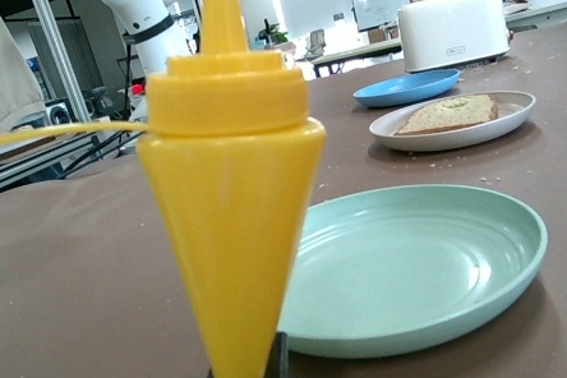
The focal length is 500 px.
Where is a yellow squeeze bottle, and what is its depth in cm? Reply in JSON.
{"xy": [230, 148], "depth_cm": 10.0}
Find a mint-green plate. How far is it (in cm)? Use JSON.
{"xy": [404, 268], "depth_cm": 32.0}
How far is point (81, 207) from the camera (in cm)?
70.9
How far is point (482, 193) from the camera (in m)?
0.35
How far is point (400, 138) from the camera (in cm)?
56.0
